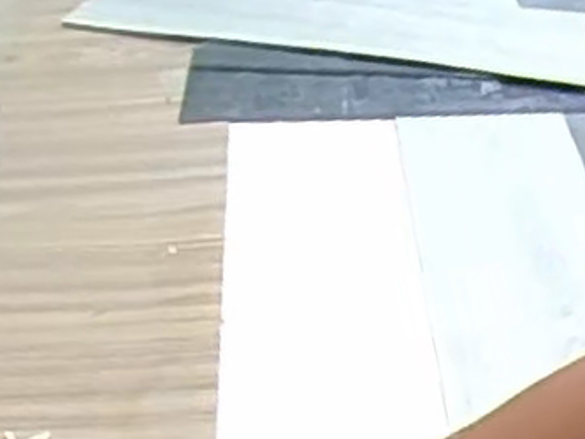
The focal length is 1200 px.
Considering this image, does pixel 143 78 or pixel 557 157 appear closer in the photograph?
pixel 557 157

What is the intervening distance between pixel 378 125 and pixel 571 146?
0.170 metres

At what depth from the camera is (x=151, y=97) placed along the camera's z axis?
112.8cm

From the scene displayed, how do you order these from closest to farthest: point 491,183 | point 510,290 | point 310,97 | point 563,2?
point 510,290, point 491,183, point 310,97, point 563,2

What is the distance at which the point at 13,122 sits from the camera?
3.587 feet

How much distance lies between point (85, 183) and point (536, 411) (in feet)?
2.370

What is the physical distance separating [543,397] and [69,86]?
33.52 inches

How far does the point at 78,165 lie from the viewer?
1048 millimetres

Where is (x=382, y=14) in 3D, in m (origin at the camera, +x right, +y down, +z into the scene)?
(0.091, -0.208, 1.223)

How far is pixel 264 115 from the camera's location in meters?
1.092

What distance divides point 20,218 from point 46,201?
0.032 m

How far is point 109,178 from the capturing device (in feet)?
3.388

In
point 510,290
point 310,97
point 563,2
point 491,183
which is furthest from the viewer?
point 563,2

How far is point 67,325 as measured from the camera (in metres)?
0.875

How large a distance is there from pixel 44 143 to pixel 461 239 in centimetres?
38.8

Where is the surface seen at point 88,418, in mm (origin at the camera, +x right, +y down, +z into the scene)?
(-136, 133, 802)

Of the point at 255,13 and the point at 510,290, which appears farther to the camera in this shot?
the point at 255,13

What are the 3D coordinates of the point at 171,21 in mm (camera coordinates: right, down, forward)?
(-125, -205, 1239)

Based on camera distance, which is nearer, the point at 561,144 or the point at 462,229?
the point at 462,229

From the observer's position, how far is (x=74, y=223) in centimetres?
98.1

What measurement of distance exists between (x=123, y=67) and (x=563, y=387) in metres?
0.872

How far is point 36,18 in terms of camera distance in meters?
1.239

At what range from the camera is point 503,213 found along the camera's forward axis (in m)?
0.962
